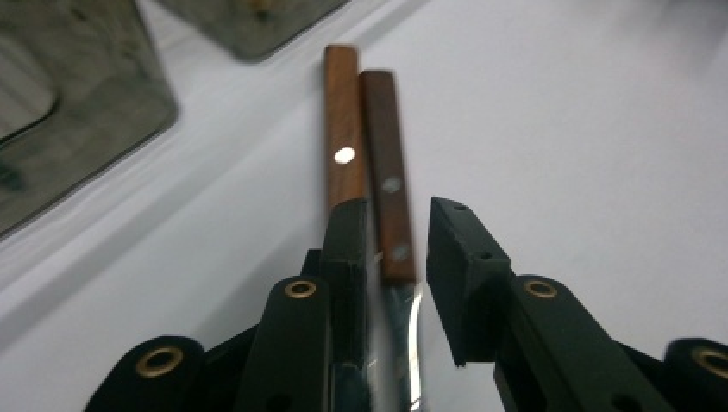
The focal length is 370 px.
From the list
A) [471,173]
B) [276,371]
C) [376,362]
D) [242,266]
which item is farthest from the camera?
[471,173]

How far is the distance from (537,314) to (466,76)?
0.502 ft

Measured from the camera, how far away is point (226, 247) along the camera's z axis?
0.426 feet

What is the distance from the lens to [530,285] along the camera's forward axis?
0.068 meters

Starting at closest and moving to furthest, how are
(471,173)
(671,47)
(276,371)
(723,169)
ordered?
(276,371)
(471,173)
(723,169)
(671,47)

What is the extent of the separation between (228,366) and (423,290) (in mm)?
72

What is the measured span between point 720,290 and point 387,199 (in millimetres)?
139

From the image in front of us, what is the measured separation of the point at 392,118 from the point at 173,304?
0.104 m

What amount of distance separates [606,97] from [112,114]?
0.223 metres

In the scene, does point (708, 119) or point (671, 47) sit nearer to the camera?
point (708, 119)

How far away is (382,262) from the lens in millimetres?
111

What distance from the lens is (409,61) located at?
18.7 cm

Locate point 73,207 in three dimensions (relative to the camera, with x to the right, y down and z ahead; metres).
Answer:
(-0.102, 0.001, 0.129)

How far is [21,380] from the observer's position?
10.4 centimetres

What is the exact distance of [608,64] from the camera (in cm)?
20.6

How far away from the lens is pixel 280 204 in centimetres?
14.0

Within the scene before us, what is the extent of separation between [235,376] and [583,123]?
0.189 metres

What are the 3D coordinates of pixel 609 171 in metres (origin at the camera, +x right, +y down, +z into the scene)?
(0.112, -0.016, 0.169)

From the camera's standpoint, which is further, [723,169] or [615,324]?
[723,169]

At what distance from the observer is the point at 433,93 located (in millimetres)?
177

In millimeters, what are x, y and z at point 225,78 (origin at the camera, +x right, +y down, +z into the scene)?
(-62, -57, 165)

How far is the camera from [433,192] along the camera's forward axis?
15.1cm

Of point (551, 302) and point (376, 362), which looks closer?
point (551, 302)
